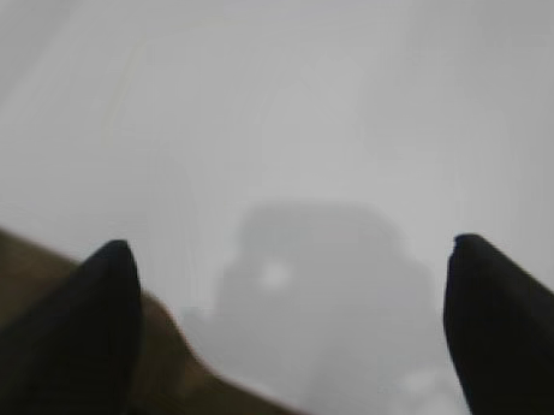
Query: What depth does the camera see the surface at (351, 253) at? Use cm. Roughly is fine. Format: JSON
Result: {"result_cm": 34}
Query: How long would a straight line from the surface at (386, 179) to the surface at (351, 253) be? Use cm. Roughly is fine. Format: JSON
Result: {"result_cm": 5}
Query: I want to know how far the surface at (373, 266) is from the camera. Use cm. Roughly is fine. Format: JSON
Result: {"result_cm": 33}
Query: Let me know whether the surface at (101, 25) is farther from the camera than 70 cm. Format: JSON
Result: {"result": false}
Query: Say the depth of the surface at (432, 171). Use cm. Roughly is fine. Format: JSON
Result: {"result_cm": 35}
